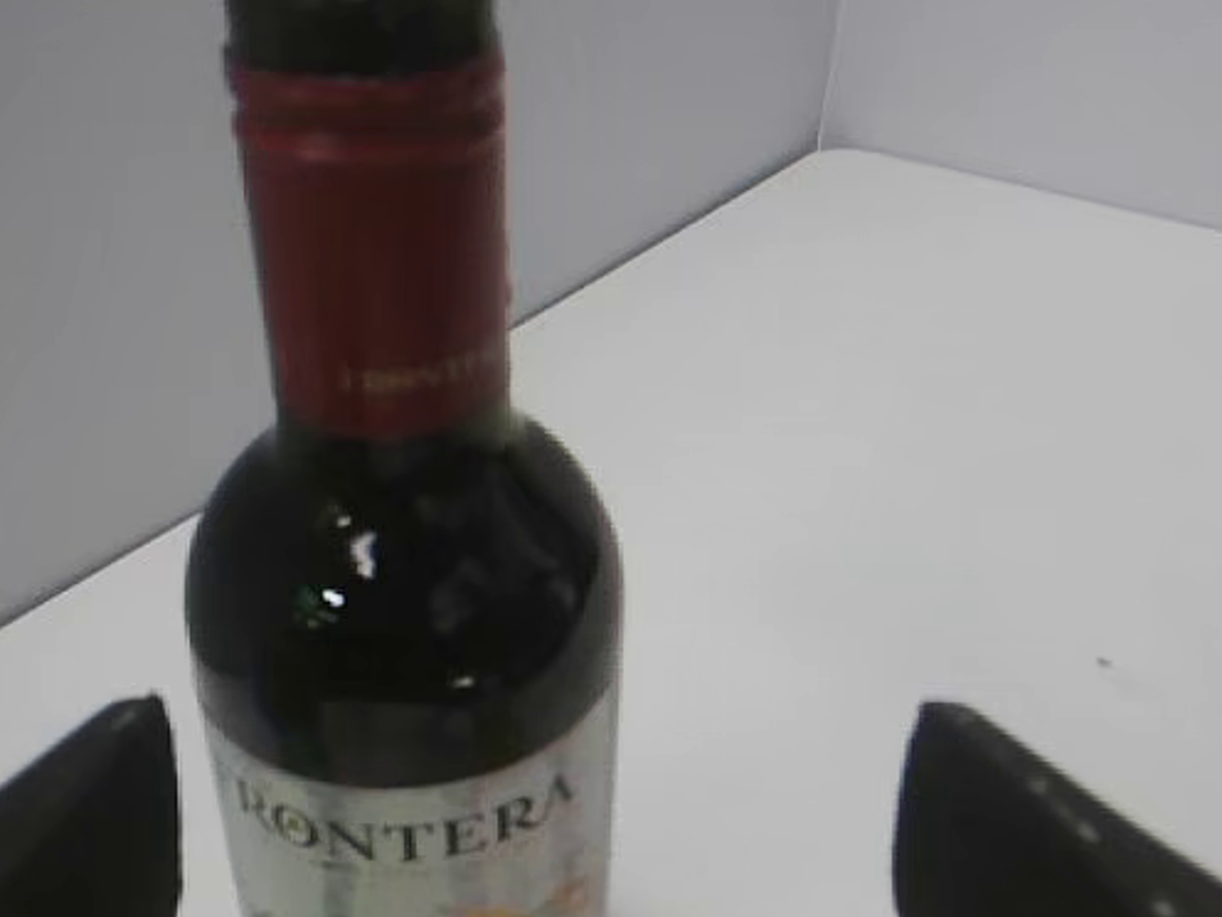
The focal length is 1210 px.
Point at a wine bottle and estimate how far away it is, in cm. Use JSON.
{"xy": [402, 565], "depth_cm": 13.0}
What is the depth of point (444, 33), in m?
0.114
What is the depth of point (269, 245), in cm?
12.5
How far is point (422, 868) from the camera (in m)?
0.142
